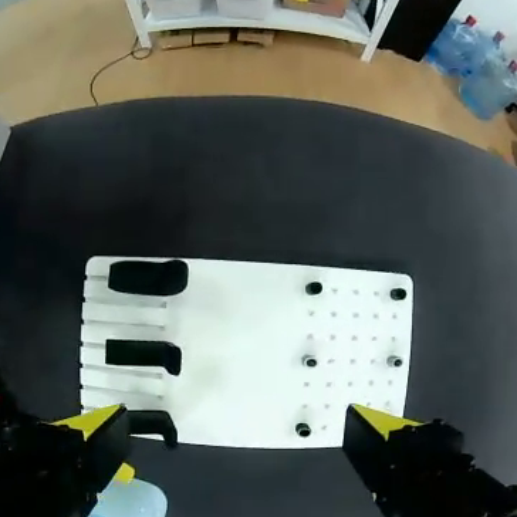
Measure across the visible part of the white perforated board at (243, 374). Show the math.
Real size: about 15.7 cm
Edges: (239, 447), (250, 262)
Apparent size = sqrt((250 - 239)^2 + (447 - 262)^2) = 185 px
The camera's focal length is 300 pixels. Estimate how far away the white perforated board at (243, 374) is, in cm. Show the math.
Depth = focal length * real size / apparent size = 300 * 15.7 / 185 = 25.5 cm
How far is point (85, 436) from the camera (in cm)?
7.6
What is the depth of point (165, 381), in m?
0.24
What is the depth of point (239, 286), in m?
0.24
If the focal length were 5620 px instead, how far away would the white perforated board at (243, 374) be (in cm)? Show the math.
Depth = focal length * real size / apparent size = 5620 * 15.7 / 185 = 476.9 cm
